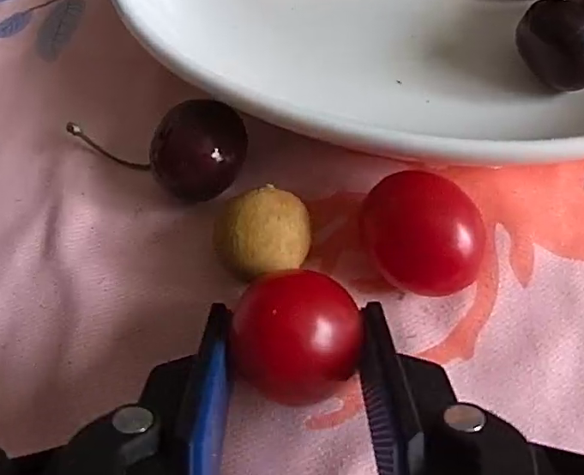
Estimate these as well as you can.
How far back from the lens is point (361, 106)? The image puts point (361, 106) at a depth of 15.5 centimeters.
How far back from the lens is point (110, 287)? The image puts point (110, 287) at a depth of 14.2 centimeters.
How far back from the lens is point (86, 208)? The image puts point (86, 208) at a depth of 15.5 centimeters.
